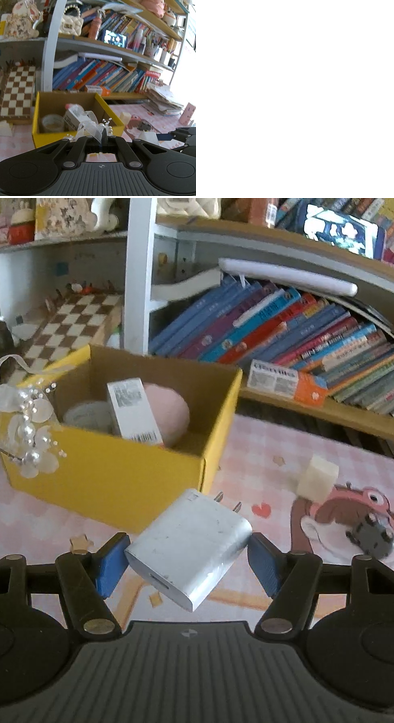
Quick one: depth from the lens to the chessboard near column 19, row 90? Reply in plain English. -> Somewhere near 37.4 centimetres.
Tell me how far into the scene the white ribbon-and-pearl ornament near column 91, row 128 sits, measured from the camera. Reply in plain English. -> Roughly 11.6 centimetres from the viewpoint.
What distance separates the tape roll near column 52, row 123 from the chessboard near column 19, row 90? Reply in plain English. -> Looks like 19.5 centimetres.
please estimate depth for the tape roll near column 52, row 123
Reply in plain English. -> Close to 39.8 centimetres.
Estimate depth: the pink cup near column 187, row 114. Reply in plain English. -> I'd say 60.2 centimetres.
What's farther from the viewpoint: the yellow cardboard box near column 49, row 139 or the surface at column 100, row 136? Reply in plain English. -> The yellow cardboard box near column 49, row 139, I'd say.
